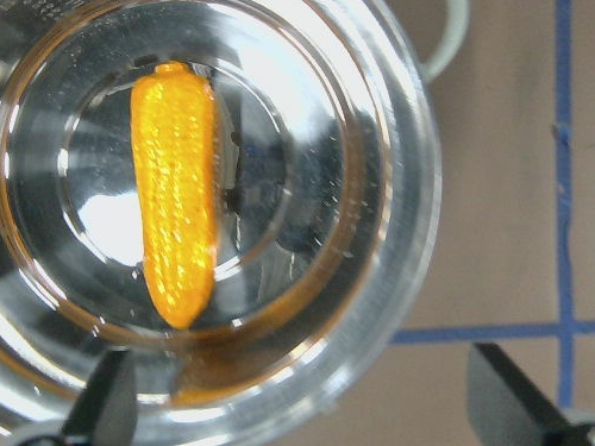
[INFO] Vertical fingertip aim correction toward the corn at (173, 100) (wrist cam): up
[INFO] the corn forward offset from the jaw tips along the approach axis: 11.7 centimeters
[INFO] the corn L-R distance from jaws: 5.3 centimeters left
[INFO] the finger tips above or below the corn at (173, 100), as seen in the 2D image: below
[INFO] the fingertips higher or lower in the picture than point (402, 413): higher
